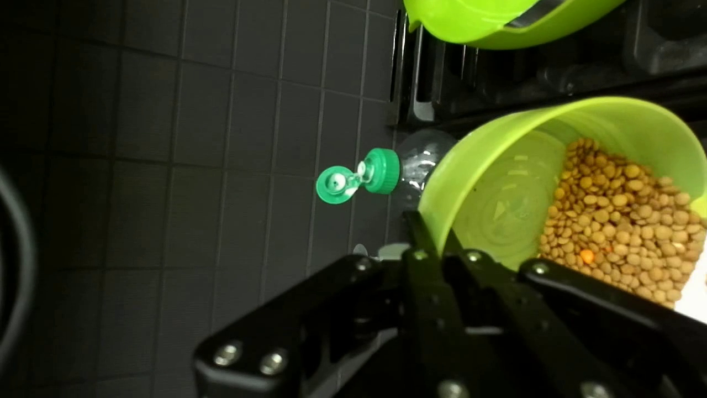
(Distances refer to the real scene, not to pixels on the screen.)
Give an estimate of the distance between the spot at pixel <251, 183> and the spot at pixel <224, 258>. 8.4 centimeters
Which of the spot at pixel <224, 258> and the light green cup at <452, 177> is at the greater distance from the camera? the spot at pixel <224, 258>
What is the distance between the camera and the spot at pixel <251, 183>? 43.1 centimeters
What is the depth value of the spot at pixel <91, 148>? 37.1 centimeters
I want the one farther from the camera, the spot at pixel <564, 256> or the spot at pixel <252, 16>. the spot at pixel <252, 16>
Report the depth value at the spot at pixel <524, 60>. 33.0 centimeters
